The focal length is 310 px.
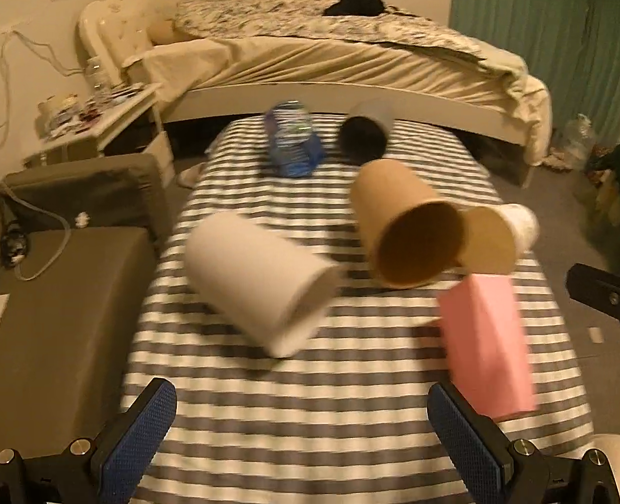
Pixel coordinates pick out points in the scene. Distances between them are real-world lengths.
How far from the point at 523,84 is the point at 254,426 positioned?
152.1 centimetres

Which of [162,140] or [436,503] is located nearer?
[436,503]

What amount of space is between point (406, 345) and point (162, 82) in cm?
134.7

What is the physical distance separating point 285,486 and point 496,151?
1.888 meters

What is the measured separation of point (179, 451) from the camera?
0.506ft

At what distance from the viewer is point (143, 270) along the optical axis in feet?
2.067

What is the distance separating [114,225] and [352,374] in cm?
68.1

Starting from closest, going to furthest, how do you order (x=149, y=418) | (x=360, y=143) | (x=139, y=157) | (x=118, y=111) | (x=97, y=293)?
1. (x=149, y=418)
2. (x=360, y=143)
3. (x=97, y=293)
4. (x=139, y=157)
5. (x=118, y=111)

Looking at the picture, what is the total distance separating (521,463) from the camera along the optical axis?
52 millimetres

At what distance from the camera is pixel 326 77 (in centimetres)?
109.1

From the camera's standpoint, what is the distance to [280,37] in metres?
1.028

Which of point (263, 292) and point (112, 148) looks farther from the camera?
point (112, 148)

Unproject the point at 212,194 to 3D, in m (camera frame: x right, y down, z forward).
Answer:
(-0.111, -0.068, 0.338)

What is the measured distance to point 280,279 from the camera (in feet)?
0.564

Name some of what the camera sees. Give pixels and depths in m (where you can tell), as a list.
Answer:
- blue water bottle (292, 145)
- bed (337, 57): 1.030 m
- white cup (258, 278): 0.175 m
- nightstand (107, 116): 0.751 m
- grey sofa (13, 278)
- brown cup (406, 228): 0.286 m

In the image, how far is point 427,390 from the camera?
190 mm

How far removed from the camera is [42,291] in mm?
479

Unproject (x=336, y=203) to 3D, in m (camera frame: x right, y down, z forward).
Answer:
(0.029, -0.052, 0.328)
